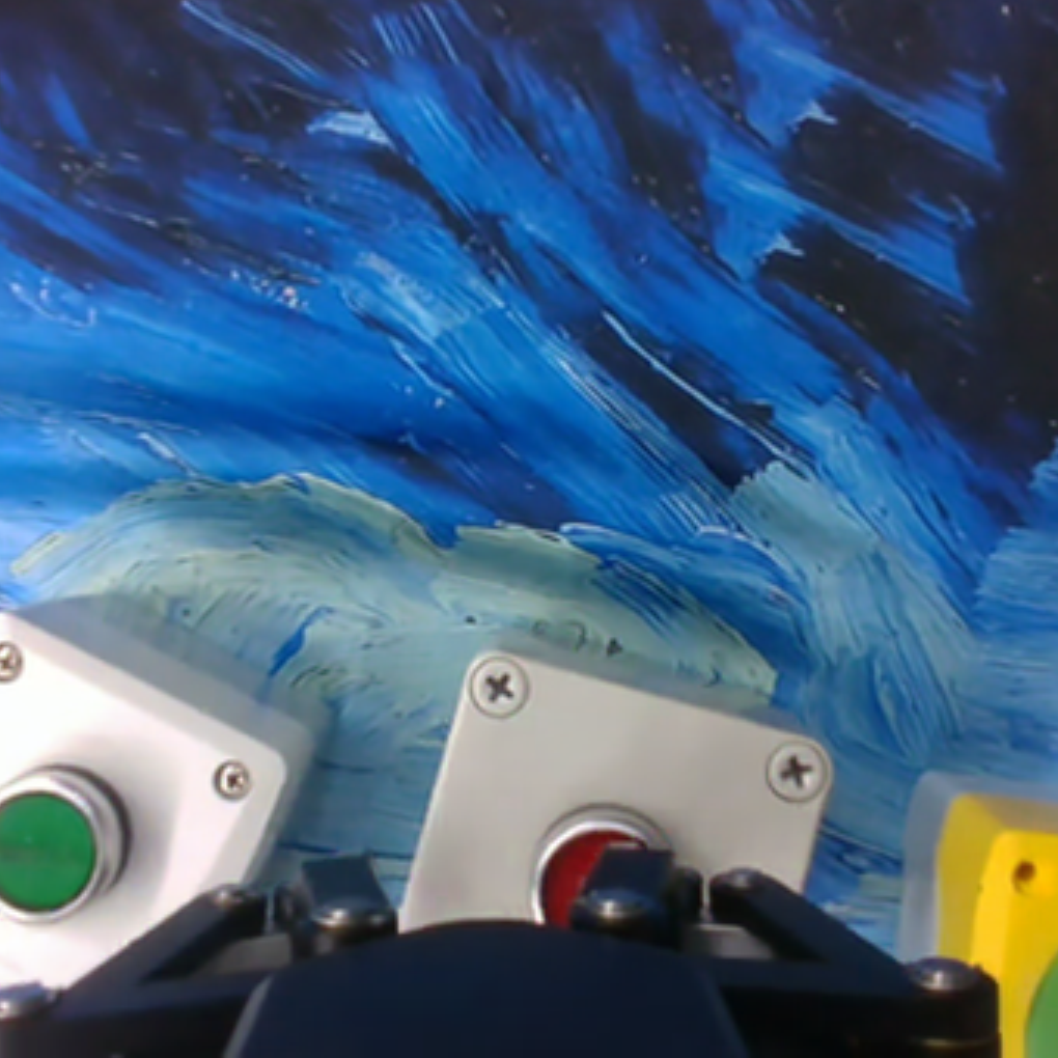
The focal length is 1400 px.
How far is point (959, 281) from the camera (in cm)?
34.4
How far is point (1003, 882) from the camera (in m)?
0.280
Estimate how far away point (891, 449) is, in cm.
34.4
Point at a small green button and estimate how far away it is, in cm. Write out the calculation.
Position in the image: (38, 838)
Edges: (37, 791), (37, 913)
Span in pixels = 913 - 791 = 122 px
Real span ≈ 2.3 cm
Depth = focal length * real span / span in pixels = 1400 * 2.3 / 122 = 26.4 cm
